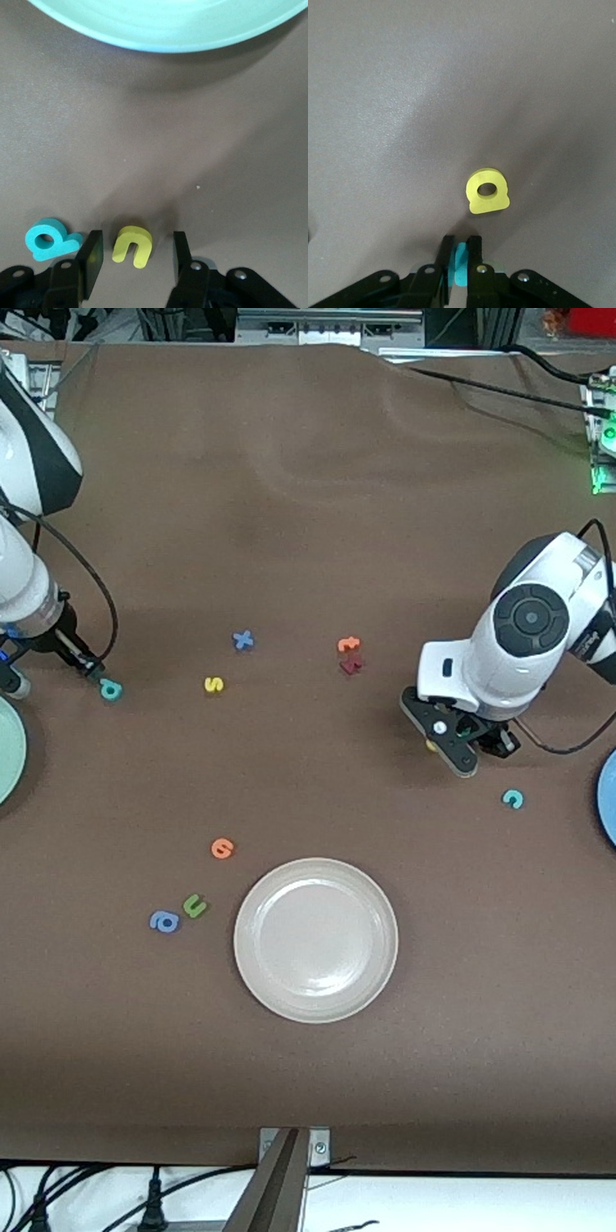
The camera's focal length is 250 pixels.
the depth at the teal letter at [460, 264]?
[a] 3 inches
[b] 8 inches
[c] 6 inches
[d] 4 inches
[c] 6 inches

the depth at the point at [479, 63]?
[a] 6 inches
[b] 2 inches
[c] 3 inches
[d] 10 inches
[a] 6 inches

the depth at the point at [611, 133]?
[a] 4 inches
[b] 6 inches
[b] 6 inches

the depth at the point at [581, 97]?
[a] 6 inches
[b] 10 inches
[a] 6 inches

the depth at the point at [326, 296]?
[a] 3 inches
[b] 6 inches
[b] 6 inches

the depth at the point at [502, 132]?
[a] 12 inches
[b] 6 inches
[b] 6 inches

